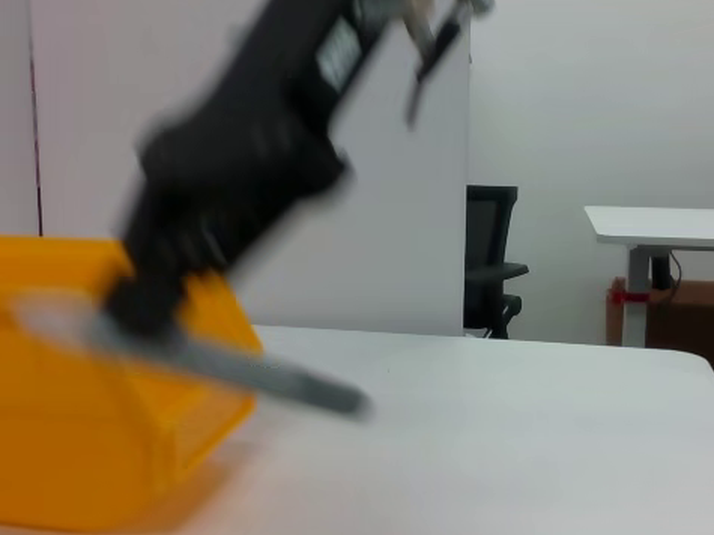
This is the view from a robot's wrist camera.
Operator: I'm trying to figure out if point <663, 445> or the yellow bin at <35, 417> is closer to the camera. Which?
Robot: The yellow bin at <35, 417>
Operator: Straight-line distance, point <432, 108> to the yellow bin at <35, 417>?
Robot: Approx. 48.7cm
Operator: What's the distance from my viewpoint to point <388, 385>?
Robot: Approx. 66.3cm
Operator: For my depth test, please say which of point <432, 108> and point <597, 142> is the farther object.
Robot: Point <597, 142>
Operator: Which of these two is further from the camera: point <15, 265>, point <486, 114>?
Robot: Point <486, 114>
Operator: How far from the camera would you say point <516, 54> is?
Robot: Approx. 269.5cm
